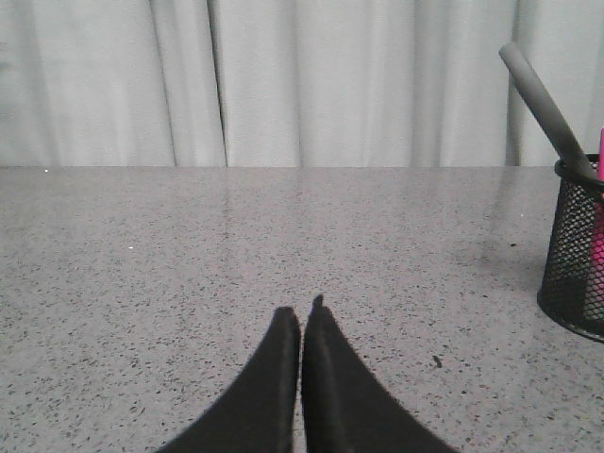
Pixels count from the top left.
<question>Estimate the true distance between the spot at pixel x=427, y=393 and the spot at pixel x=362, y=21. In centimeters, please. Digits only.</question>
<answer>50.8</answer>
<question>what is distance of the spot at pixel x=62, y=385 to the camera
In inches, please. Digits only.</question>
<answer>9.8</answer>
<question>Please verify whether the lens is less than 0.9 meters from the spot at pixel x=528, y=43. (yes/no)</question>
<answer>yes</answer>
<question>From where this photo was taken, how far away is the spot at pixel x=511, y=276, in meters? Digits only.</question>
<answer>0.358</answer>
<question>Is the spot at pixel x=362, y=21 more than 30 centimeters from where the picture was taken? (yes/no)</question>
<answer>yes</answer>
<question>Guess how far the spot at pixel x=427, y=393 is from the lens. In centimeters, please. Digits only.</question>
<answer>24.2</answer>
